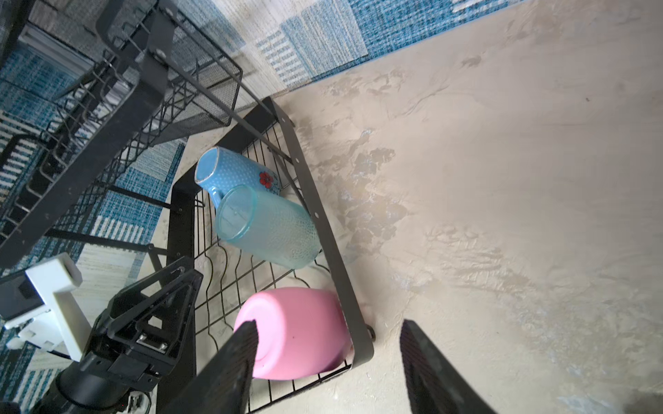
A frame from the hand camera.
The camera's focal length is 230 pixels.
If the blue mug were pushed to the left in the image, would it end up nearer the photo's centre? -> no
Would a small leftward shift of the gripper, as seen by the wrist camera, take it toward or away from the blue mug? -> toward
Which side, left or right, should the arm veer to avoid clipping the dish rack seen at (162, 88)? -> right
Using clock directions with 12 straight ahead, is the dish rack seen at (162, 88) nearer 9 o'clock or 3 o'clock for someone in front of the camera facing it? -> 3 o'clock
